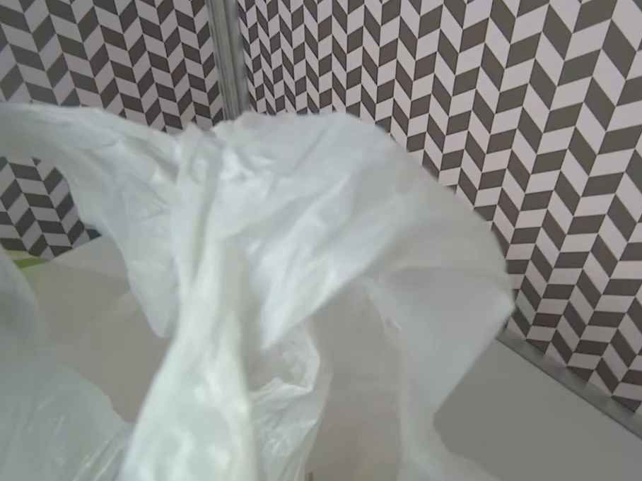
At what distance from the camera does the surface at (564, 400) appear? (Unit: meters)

I'd estimate 0.479m.

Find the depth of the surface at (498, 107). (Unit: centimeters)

It's 41.3cm away.

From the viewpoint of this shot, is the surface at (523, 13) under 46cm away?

Yes

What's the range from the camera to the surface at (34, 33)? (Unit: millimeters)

About 562mm from the camera.

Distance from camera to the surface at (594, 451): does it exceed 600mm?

No

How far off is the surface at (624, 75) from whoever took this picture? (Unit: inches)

It's about 13.1in away.

